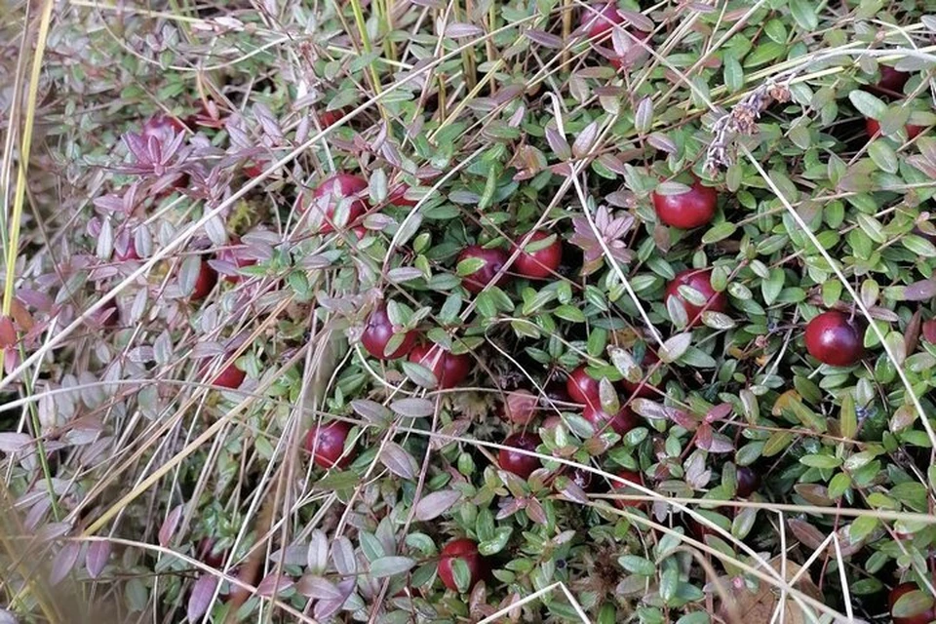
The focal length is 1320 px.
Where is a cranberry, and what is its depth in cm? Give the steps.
Position in the image: (835, 339)
Edge pixels: (809, 321), (860, 358)
Span in the image = sqrt((860 - 809)^2 + (358 - 321)^2) = 63 px
Real span: about 1.2 cm
Depth = focal length * real span / span in the image = 1320 * 1.2 / 63 = 25.1 cm
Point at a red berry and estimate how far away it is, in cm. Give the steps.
Position in the image: (687, 207)
Edge pixels: (656, 213), (718, 200)
Span in the image = sqrt((718 - 656)^2 + (213 - 200)^2) = 63 px
Real span: about 1.2 cm
Depth = focal length * real span / span in the image = 1320 * 1.2 / 63 = 25.1 cm
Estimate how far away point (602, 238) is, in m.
0.256
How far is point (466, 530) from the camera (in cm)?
25.5
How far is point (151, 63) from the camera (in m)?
0.323
